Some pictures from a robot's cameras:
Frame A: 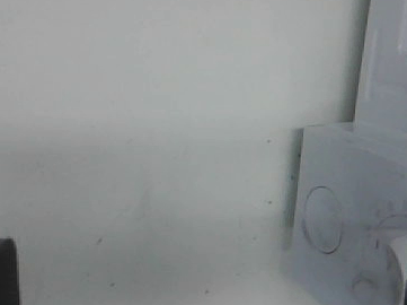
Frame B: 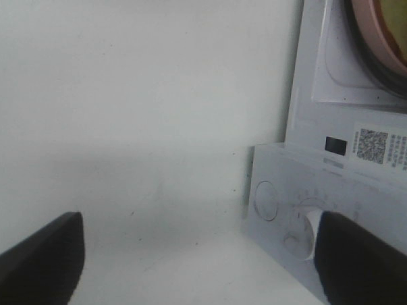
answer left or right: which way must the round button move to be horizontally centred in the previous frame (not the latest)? left
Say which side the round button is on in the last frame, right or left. right
